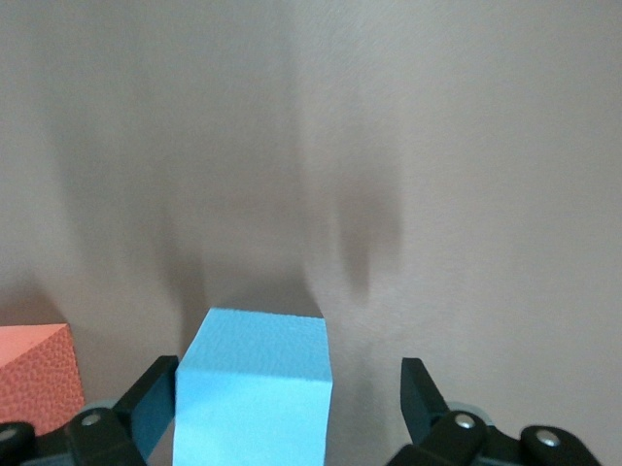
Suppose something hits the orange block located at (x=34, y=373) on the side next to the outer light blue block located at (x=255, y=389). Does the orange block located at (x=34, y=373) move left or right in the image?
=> Left.
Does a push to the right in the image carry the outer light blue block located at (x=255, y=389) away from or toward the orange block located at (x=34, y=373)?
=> Away from.
